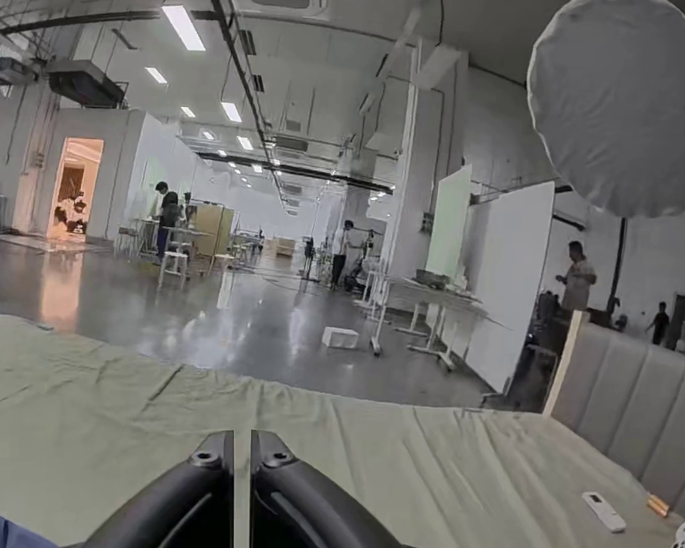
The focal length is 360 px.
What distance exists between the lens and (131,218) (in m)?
6.139

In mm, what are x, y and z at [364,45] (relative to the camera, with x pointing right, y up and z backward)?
(657, 4223, -5978)

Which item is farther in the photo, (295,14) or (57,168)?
(57,168)

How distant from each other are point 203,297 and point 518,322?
344.3 cm

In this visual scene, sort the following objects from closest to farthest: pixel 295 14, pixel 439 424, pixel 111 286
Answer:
pixel 439 424 → pixel 295 14 → pixel 111 286

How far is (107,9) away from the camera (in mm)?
3878

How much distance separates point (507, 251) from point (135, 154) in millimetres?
6500

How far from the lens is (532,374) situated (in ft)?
10.736

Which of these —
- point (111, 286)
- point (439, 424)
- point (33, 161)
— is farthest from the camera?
point (33, 161)

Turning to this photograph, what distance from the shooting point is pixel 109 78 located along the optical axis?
5537 millimetres

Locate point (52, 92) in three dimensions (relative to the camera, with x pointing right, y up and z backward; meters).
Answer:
(-5.719, 3.951, -5.129)

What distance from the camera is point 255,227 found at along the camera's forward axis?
726.0cm

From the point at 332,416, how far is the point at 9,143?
8.044 m

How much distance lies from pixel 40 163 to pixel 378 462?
814.8 centimetres

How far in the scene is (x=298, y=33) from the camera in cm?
587.2

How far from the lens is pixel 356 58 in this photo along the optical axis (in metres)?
6.336

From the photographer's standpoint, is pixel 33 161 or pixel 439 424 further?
pixel 33 161

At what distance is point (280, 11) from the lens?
3112mm

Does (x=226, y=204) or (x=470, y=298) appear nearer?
(x=470, y=298)

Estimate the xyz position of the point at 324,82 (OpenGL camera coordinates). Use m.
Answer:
(-0.197, 4.067, -7.066)

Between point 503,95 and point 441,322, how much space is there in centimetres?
517.8

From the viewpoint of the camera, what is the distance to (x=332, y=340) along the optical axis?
3359 mm

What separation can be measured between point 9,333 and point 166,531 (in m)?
1.101
